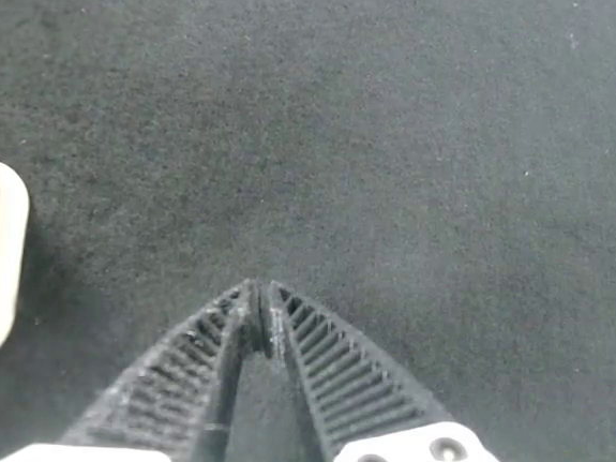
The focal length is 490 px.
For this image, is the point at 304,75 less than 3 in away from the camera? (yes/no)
no

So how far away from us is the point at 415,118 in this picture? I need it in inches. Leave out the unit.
8.1

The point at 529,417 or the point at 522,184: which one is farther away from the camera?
point at 522,184

